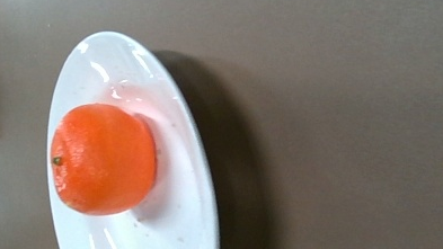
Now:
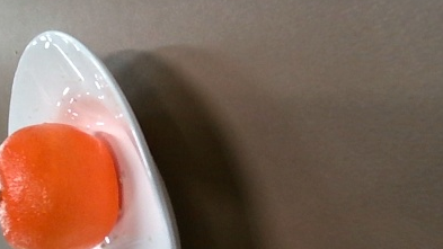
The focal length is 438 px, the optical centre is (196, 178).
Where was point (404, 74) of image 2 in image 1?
[392, 117]
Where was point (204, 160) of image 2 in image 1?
[235, 151]
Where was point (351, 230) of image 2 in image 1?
[344, 215]
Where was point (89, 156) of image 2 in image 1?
[136, 135]
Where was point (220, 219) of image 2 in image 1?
[243, 196]
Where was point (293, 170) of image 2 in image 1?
[307, 168]
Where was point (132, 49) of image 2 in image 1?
[178, 51]
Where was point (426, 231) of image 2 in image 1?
[394, 220]
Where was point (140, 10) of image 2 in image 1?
[190, 22]
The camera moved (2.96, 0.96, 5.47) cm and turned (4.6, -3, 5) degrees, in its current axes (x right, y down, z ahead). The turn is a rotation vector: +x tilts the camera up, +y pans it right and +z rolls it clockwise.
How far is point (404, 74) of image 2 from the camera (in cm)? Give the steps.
Match in image 1: (392, 117)
Lens distortion: small
Corrected for the turn = (392, 117) rotated by (-4.6, 3, -5) degrees = (413, 133)
Shift in y = 133 - 74 = 59 px
Pixels from centre = 133 - 178 = -45 px
Depth = (focal length * move down - pixels from centre * move ahead) / shift = (438 * 0.96 - (-45) * 5.47) / 59 = (420.48 - (-246.15)) / 59 = 666.63 / 59 = 11.3 cm
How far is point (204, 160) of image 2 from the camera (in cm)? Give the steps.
Match in image 1: (235, 151)
Lens distortion: small
Corrected for the turn = (235, 151) rotated by (-4.6, 3, -5) degrees = (257, 182)
Shift in x = 257 - 204 = 53 px
Pixels from centre = 257 - 196 = 61 px
Depth = (focal length * move right - pixels from centre * move ahead) / shift = (438 * 2.96 - 61 * 5.47) / 53 = (1296.48 - 333.67) / 53 = 962.81 / 53 = 18.2 cm
